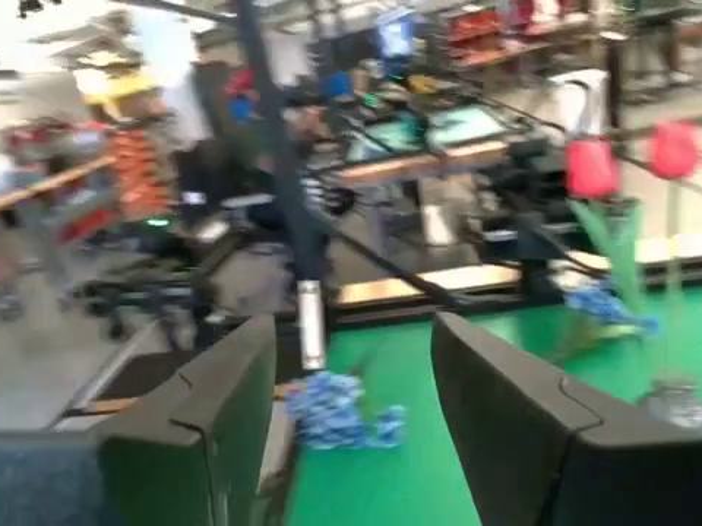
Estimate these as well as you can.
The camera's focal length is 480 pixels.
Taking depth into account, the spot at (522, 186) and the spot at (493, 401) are 66 cm apart.
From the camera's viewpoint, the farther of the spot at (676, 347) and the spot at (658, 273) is the spot at (658, 273).
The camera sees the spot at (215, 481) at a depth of 6 cm.
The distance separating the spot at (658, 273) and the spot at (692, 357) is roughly 22 cm.
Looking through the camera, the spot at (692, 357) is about 63 cm away.
